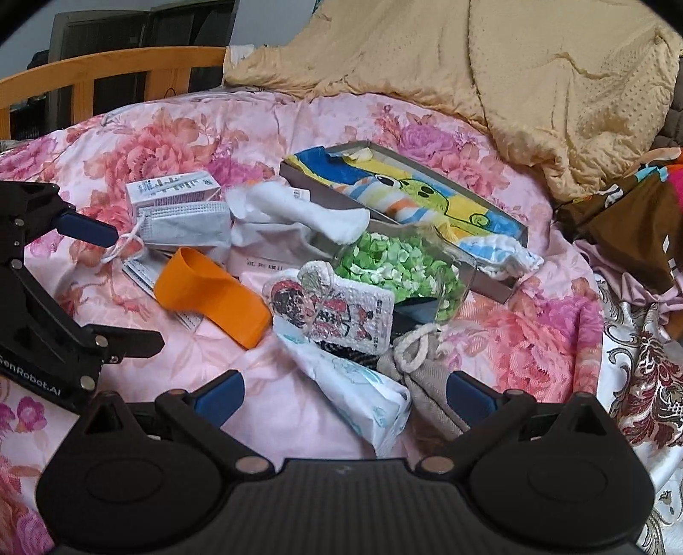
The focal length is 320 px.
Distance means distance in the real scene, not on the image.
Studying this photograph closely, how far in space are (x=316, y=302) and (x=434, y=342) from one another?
0.09m

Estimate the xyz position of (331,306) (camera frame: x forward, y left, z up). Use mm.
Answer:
(211, 9, -7)

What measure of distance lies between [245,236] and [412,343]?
0.16 metres

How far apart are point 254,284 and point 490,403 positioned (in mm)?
226

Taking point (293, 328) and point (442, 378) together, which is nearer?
point (442, 378)

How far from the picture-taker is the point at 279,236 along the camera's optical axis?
25.9 centimetres

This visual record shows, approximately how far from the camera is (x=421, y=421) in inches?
7.41

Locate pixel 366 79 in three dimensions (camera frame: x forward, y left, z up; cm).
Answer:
(65.6, -5.2, 54.1)

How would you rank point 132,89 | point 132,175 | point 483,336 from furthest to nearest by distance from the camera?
point 132,89 > point 132,175 > point 483,336

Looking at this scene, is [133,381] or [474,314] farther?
[474,314]

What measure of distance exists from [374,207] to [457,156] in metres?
0.35

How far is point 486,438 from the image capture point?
62 mm

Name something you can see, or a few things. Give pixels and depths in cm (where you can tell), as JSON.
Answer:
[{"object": "grey tray", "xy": [495, 286], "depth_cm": 32.0}, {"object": "white-blue tissue pack", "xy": [354, 393], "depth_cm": 16.2}, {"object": "cartoon-printed pouch", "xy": [333, 314], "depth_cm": 21.4}, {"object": "beige drawstring bag", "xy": [427, 384], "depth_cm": 18.7}, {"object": "wooden bed rail", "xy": [107, 73]}]

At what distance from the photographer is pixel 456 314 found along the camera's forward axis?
298 mm

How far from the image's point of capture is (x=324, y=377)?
16.9 cm

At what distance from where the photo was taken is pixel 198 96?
46.7 centimetres

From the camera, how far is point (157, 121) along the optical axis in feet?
1.08

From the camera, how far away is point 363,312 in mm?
202
